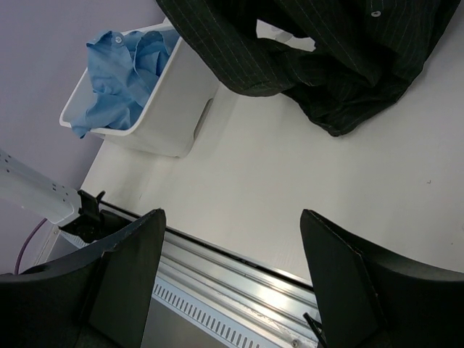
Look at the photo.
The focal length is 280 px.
Is the gripper going to be short of the black pinstriped shirt near (374, 43) even after moving 800 mm in the direction it points?
Answer:
No
In this picture, the black pinstriped shirt near (374, 43) is left of the gripper or right?
Answer:
Right.
